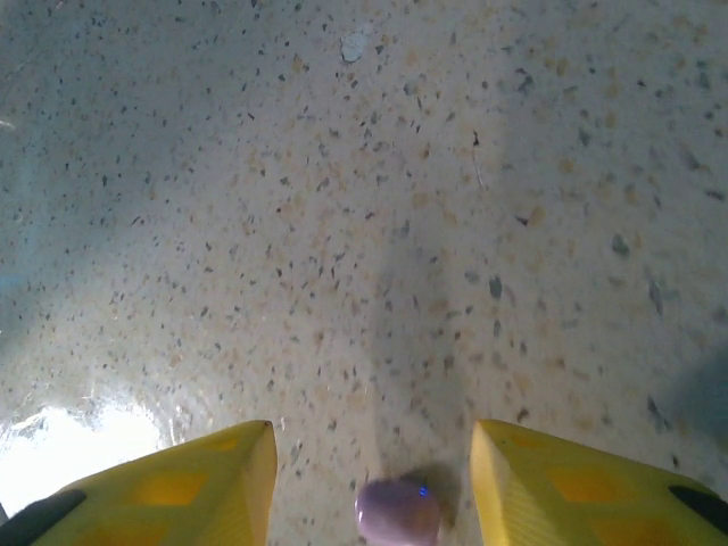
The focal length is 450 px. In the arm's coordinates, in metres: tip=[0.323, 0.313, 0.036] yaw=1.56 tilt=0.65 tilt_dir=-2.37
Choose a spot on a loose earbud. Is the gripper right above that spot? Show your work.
Loose earbud: at (398, 512)
Where the gripper would land: (415, 411)
Offset right in the picture ≈ -0.003 m
Offset up in the picture ≈ -0.024 m
Picture right, in the arm's axes = (cos(yaw), sin(yaw)) = (cos(1.56), sin(1.56)) = (0.011, 1.000)
Picture up, in the arm's axes = (-sin(yaw), cos(yaw)) = (-1.000, 0.011)
Move = offset right × picture right + offset up × picture up = -0.003 × (0.011, 1.000) + (-0.024) × (-1.000, 0.011) = (0.024, -0.003) m
Target = tip + move = (0.323, 0.313) + (0.024, -0.003) = (0.347, 0.310) m
Length of the move = √(0.024² + (-0.003)²) = 0.024 m
Lined up (within 0.02 m)? 0.024 ≥ 0.02, so no
